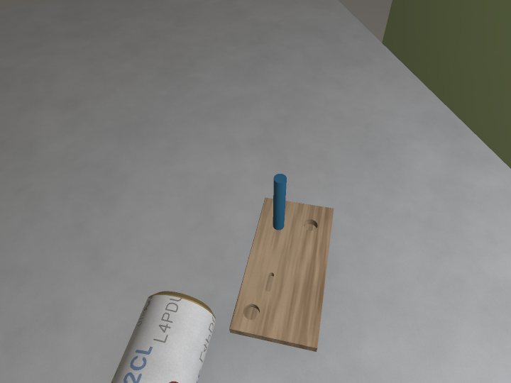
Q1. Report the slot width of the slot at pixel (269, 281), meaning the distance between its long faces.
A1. Around 4mm

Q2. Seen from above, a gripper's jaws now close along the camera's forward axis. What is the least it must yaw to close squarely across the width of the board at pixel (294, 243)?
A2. Around 77°

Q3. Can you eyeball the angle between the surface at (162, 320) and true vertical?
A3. Around 86°

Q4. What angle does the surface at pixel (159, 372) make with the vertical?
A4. Around 72°

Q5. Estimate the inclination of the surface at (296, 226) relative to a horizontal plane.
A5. Around 0°

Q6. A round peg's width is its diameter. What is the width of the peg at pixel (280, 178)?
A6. Around 10mm

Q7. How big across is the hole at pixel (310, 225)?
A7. Around 13mm

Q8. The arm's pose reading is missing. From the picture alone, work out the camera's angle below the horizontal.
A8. Around 49°

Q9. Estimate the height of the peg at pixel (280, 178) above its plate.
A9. Around 65mm

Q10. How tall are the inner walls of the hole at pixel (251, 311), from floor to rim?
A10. Around 6mm

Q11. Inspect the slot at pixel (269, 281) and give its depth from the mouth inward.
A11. Around 6mm

